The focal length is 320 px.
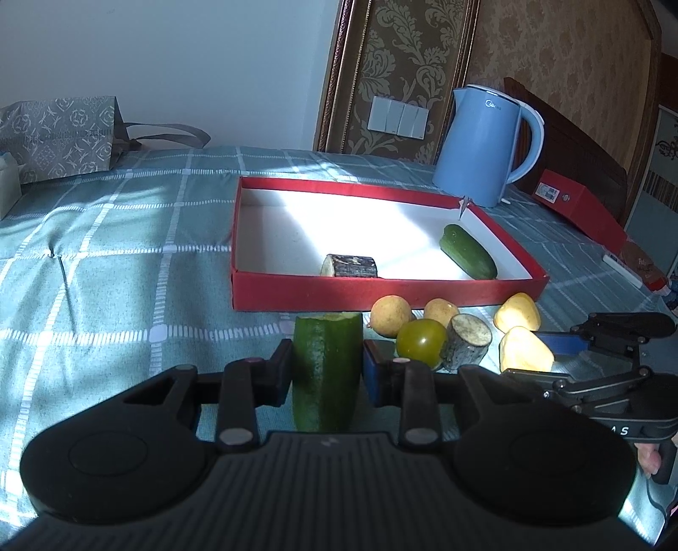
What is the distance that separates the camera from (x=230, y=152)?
20.91 inches

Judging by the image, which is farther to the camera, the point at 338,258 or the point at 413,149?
the point at 413,149

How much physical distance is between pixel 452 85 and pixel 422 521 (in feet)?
3.091

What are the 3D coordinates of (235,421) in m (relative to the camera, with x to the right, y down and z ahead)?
(-0.022, 0.035, 0.065)

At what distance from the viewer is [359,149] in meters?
0.749

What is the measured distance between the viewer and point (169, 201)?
33.4 cm

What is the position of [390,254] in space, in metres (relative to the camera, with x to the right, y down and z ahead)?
(0.062, -0.015, 0.314)

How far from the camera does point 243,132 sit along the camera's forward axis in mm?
670

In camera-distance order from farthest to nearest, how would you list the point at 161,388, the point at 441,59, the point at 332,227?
the point at 441,59 > the point at 332,227 > the point at 161,388

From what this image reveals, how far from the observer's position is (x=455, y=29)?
0.626m

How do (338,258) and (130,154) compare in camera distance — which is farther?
(130,154)

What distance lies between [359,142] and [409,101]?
7.03 inches

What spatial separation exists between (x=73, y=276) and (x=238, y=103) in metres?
0.579

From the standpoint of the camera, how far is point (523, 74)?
32.47 inches

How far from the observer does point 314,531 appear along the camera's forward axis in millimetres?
36

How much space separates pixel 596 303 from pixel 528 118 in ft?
1.245

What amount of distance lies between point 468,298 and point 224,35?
2.301ft

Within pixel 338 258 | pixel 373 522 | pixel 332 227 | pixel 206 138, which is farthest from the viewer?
pixel 206 138

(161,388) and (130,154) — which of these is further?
(130,154)

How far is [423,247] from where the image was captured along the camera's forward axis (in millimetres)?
340

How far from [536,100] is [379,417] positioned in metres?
1.233

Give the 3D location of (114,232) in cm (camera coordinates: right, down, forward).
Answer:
(-21.3, -3.6, 26.0)

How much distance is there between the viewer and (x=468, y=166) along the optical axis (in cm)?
53.8
